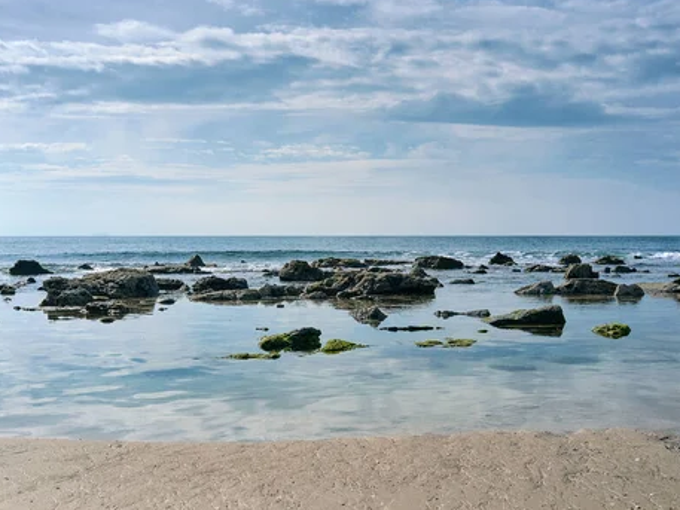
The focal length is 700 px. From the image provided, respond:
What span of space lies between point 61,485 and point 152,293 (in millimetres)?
23953

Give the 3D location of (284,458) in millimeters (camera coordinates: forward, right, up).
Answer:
(7637, -609, -2254)

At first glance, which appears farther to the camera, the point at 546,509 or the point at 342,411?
the point at 342,411

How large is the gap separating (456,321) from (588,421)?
10402 mm

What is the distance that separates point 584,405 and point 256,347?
7522 mm

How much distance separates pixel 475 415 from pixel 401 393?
1562mm

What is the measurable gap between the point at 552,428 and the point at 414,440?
200cm

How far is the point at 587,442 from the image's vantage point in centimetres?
827

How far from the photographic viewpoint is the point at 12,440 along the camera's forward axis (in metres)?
8.24

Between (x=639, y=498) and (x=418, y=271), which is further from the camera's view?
(x=418, y=271)

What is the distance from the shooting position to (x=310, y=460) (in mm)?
7594

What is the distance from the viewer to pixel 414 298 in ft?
92.3

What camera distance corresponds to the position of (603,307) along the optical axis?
24148 mm

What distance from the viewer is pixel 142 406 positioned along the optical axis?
1015 cm

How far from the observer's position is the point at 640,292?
28.6 m

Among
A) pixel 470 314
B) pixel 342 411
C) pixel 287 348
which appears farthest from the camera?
pixel 470 314

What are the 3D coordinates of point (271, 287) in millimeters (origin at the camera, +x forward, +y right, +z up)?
(29062, -2875, -1379)

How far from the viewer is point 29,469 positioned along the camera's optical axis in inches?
287

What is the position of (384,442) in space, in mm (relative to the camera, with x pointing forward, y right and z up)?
(8203, 524, -2214)

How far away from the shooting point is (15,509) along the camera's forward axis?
625cm

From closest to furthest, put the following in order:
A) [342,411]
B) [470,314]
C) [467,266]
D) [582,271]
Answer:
1. [342,411]
2. [470,314]
3. [582,271]
4. [467,266]

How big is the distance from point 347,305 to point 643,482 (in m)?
18.7

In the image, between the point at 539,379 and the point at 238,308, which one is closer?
the point at 539,379
